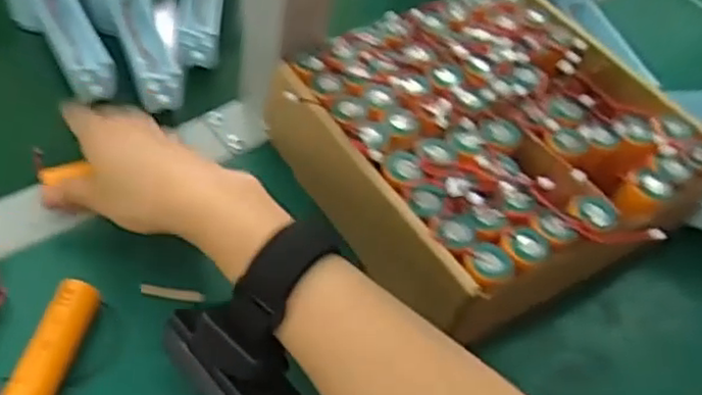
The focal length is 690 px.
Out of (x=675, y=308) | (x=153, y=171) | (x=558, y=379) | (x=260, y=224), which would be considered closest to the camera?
(x=260, y=224)

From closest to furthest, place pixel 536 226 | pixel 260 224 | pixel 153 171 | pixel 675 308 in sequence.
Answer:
pixel 260 224
pixel 153 171
pixel 536 226
pixel 675 308

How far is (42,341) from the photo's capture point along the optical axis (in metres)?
0.33

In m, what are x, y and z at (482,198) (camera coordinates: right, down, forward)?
(0.063, 0.001, 0.363)

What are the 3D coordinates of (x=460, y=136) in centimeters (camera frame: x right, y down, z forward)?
(5.8, -3.4, 39.7)

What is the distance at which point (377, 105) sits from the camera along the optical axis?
15.77 inches

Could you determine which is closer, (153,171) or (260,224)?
(260,224)

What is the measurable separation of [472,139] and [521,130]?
0.03 m

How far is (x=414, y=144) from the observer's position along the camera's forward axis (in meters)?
0.39

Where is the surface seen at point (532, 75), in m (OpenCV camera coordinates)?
(0.107, -0.075, 0.447)

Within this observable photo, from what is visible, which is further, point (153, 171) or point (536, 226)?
point (536, 226)

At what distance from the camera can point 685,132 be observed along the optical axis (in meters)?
0.43

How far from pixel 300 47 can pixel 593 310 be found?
0.770 ft

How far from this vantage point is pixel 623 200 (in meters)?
0.40

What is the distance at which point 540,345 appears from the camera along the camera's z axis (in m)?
0.42

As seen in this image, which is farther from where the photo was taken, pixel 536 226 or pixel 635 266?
pixel 635 266

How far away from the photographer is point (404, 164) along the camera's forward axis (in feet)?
1.24

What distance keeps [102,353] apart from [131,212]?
0.08 metres

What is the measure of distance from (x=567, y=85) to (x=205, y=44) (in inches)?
9.24

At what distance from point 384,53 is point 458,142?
77 mm

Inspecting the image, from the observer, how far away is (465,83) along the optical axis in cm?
42.9

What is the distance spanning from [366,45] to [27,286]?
246mm

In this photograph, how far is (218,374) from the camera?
29.8 cm
